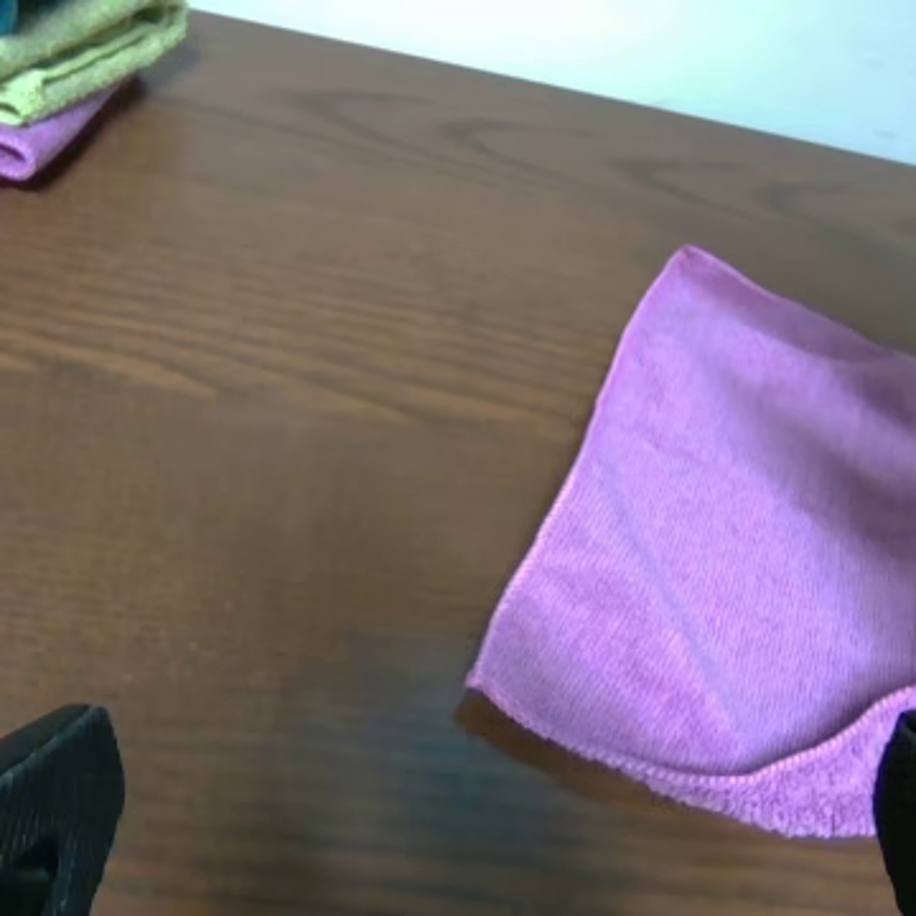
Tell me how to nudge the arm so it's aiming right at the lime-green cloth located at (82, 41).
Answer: 7.6 in to the left and 3.1 in up
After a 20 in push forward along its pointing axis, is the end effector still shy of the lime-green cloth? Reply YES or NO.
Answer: NO
